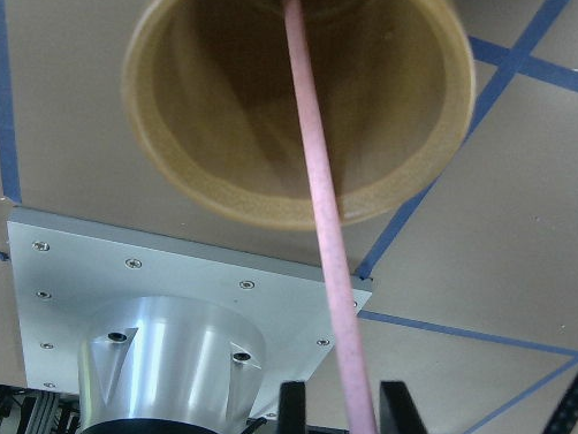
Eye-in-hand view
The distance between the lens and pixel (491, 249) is 360 mm.
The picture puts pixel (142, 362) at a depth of 378 mm.
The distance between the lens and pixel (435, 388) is 527 mm.
